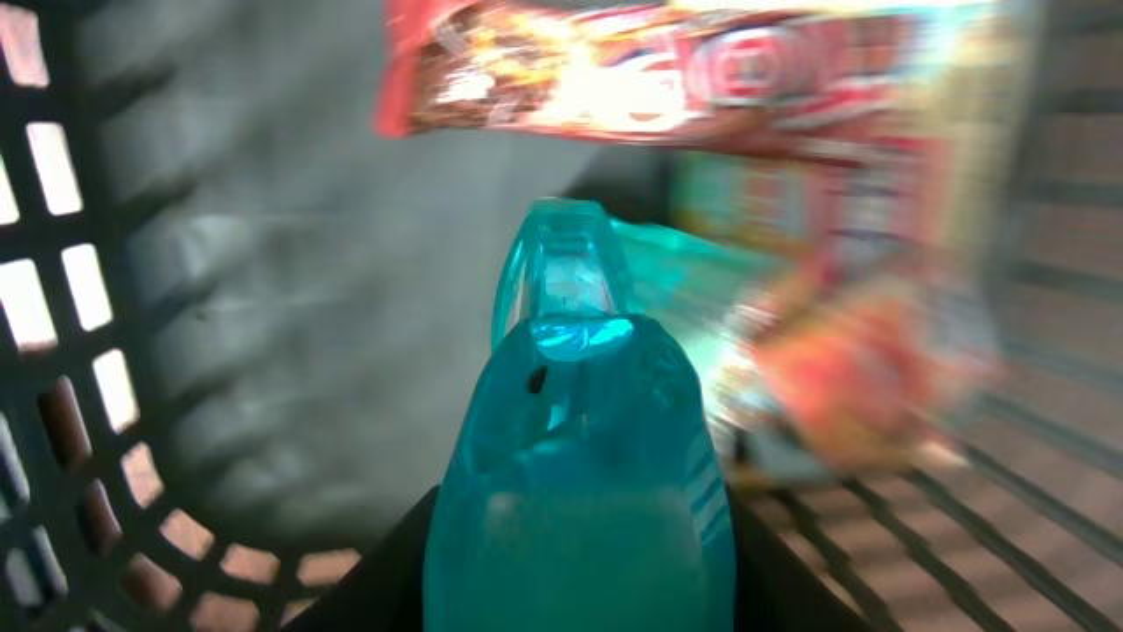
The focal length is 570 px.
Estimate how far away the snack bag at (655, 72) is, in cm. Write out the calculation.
Physical size ≈ 18.3 cm
Opposite edges: (392, 56), (898, 88)
Size in the image = √((898 - 392)² + (88 - 56)²) = 507 px
Depth = focal length × physical size / size in the image = 570 × 18.3 / 507 = 20.6 cm
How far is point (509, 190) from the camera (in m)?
0.216
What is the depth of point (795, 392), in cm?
21.6
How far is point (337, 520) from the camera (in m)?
0.239
